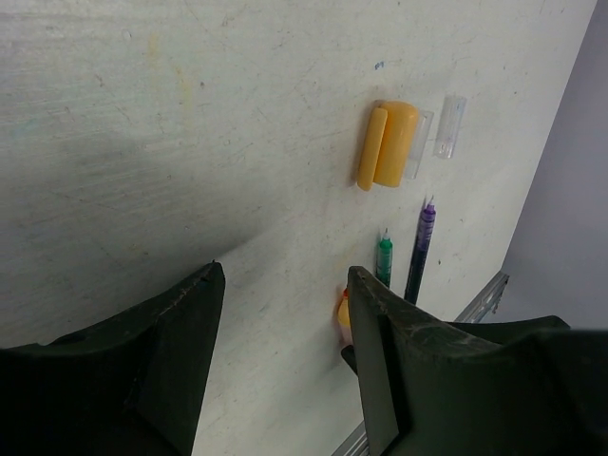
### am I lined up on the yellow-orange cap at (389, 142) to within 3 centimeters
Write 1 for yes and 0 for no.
0

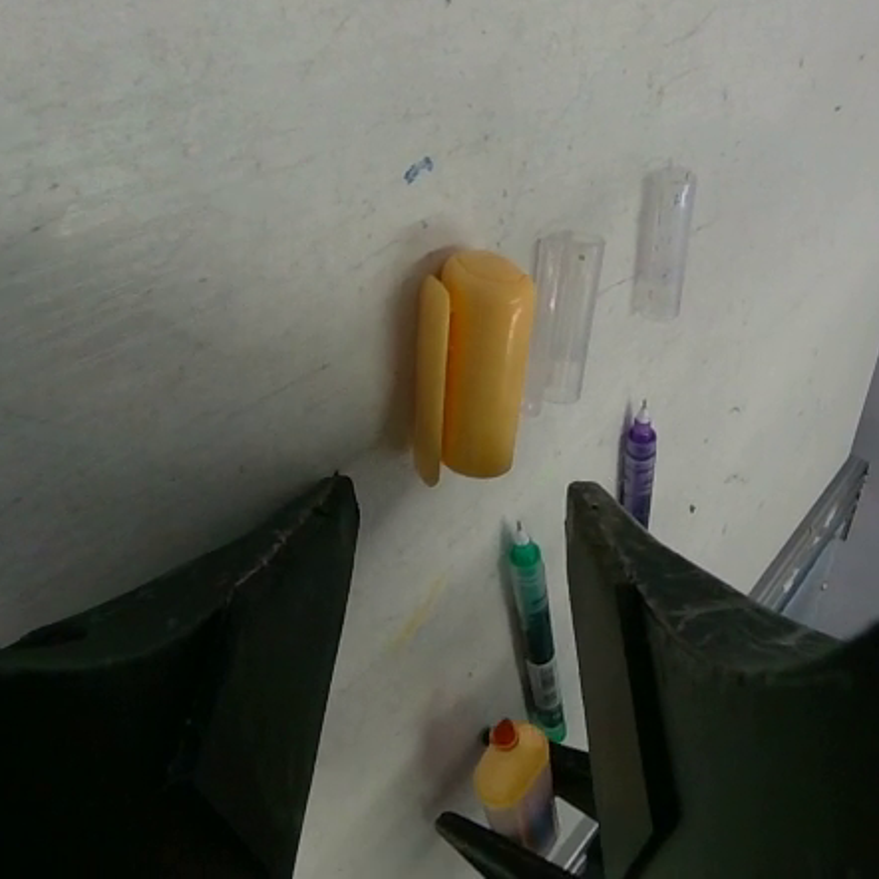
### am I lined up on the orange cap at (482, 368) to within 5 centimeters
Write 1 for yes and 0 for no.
1

